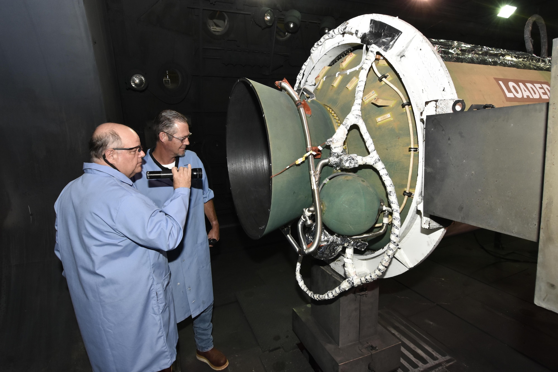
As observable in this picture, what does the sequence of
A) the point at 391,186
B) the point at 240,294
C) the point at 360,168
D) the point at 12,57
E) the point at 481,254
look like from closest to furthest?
the point at 391,186 < the point at 360,168 < the point at 12,57 < the point at 240,294 < the point at 481,254

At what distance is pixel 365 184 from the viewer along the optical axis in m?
1.16

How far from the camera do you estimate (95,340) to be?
4.50 feet

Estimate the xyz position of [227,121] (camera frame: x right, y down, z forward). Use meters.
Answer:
(-0.29, -0.36, 1.57)

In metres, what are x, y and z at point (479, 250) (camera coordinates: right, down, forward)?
(2.59, 0.84, 3.64)

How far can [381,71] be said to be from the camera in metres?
1.32

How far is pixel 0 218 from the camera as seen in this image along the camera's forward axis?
2.04m

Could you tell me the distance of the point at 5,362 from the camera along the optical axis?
184cm

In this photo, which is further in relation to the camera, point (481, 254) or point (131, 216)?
point (481, 254)

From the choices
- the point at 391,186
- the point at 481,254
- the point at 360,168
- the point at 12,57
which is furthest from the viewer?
the point at 481,254

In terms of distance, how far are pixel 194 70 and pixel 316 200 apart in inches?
107

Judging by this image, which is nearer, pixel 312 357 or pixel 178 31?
pixel 312 357

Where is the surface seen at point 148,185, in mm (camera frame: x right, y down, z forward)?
(-846, -2, 1820)

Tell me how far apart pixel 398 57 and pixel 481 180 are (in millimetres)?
651

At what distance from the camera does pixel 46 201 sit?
215 cm

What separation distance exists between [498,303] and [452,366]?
3.45ft

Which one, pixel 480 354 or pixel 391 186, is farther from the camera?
pixel 480 354

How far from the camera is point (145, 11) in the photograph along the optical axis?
2.75 meters

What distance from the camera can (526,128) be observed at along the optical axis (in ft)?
2.34

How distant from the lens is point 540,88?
167 cm

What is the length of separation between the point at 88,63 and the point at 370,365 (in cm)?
273

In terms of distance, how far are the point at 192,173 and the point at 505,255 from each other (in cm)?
391

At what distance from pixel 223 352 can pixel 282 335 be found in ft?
1.54
